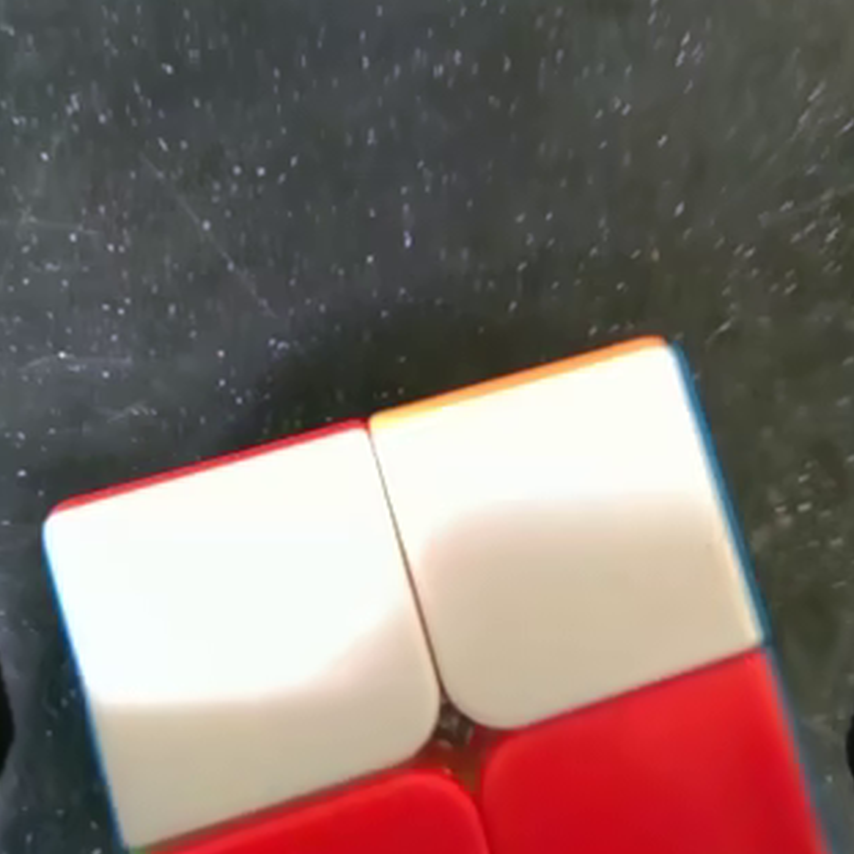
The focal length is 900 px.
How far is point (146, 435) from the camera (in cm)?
11.6
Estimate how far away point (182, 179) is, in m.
0.120
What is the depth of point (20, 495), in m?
0.113
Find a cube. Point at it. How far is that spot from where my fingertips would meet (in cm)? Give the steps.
Where the fingertips would meet: pixel (434, 664), depth ≈ 9.9 cm
Cube: pixel (251, 652), depth ≈ 6.8 cm
Ahead = object depth − fingertip depth = 6.8 − 9.9 = -3.1 cm
Right of the fingertips ≈ -1.4 cm
Down from the fingertips ≈ -1.1 cm
Total distance = √(ahead² + right² + down²) = √((-3.1)² + (-1.4)² + (-1.1)²) = 3.6 cm
